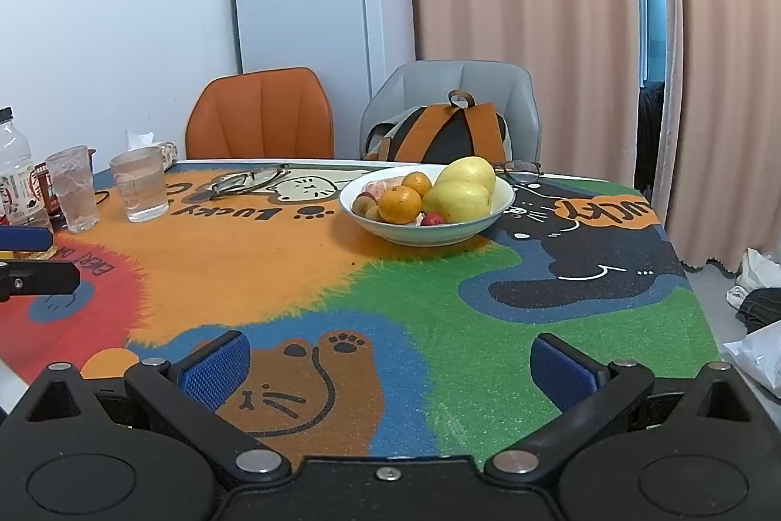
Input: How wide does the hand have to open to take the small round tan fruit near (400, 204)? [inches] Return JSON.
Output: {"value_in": 1.7}
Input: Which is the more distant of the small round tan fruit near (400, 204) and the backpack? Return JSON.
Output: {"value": "backpack"}
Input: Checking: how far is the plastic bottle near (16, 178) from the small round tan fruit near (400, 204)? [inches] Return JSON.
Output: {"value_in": 19.9}
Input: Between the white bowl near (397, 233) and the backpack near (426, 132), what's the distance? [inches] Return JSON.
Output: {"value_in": 23.9}
